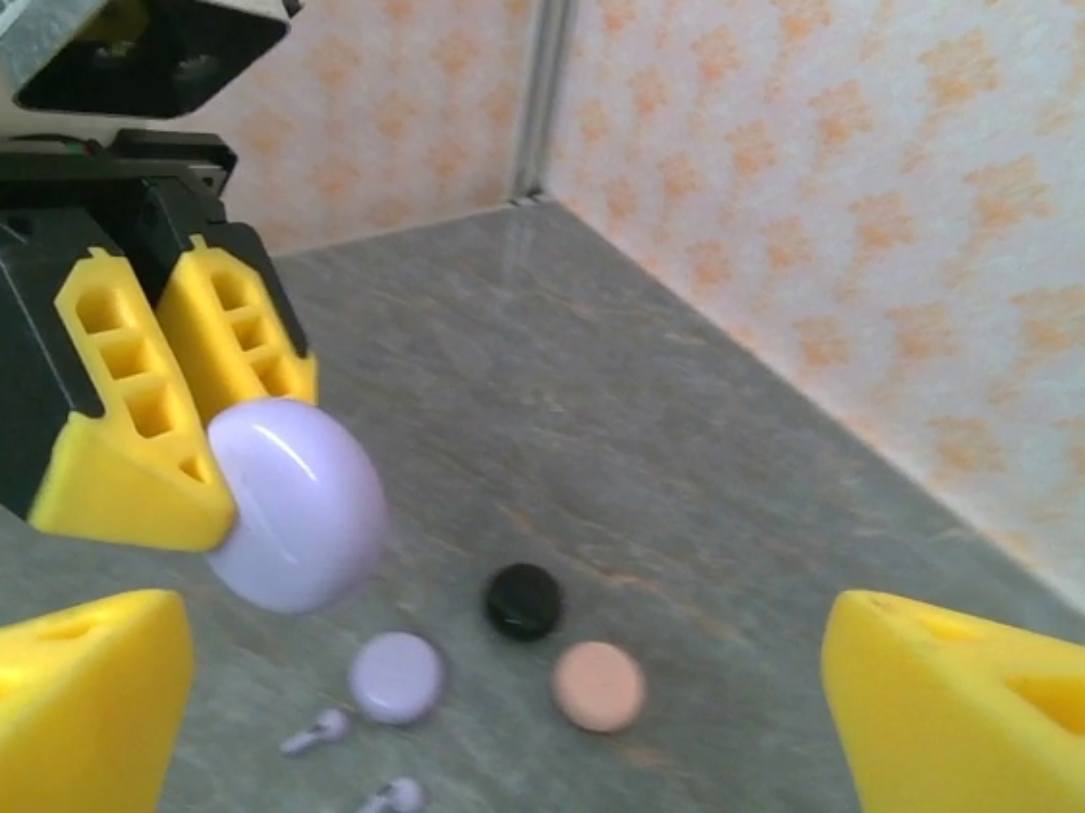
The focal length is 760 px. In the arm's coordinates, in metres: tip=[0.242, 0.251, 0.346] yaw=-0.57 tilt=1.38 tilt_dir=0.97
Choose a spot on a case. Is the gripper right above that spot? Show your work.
Case: pixel (294, 501)
Where the gripper would land: below the image
Offset right in the image ≈ -0.040 m
Offset up in the image ≈ 0.051 m
Image right, in the arm's axes = (cos(yaw), sin(yaw)) = (cos(-0.57), sin(-0.57)) = (0.842, -0.540)
Image up, in the arm's axes = (-sin(yaw), cos(yaw)) = (0.540, 0.842)
Move = offset right × image right + offset up × image up = -0.040 × (0.842, -0.540) + 0.051 × (0.540, 0.842) = (-0.006, 0.065) m
Target = tip + move = (0.242, 0.251) + (-0.006, 0.065) = (0.236, 0.316) m
Distance to move = √((-0.006)² + 0.065²) = 0.065 m
Lined up (within 0.02 m)? 0.065 ≥ 0.02, so no
